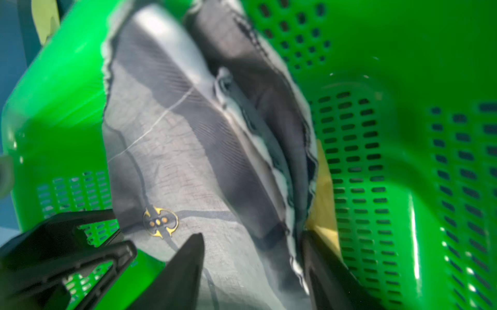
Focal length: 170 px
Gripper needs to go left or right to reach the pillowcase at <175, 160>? Left, judging by the image.
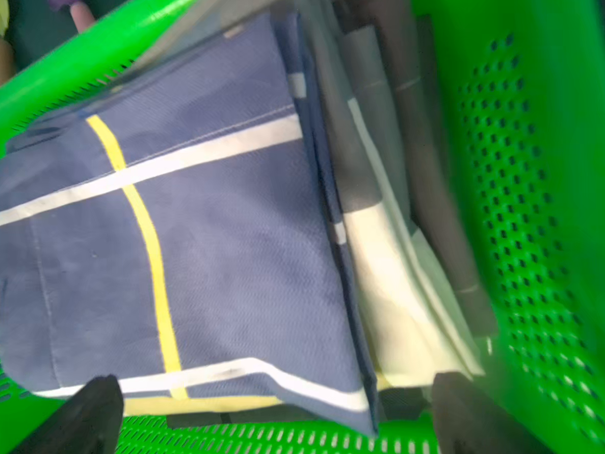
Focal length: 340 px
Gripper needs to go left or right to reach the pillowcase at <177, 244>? Left, judging by the image.
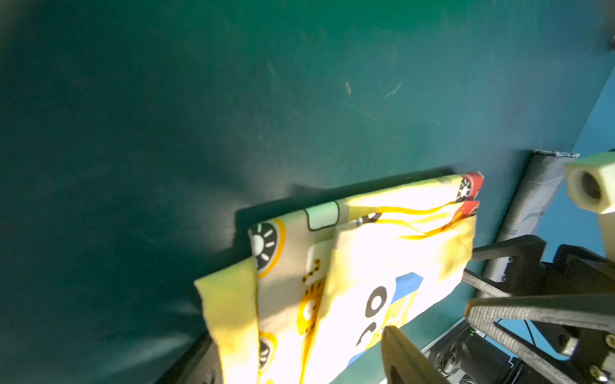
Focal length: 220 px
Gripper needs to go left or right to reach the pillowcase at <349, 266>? Right, judging by the image.
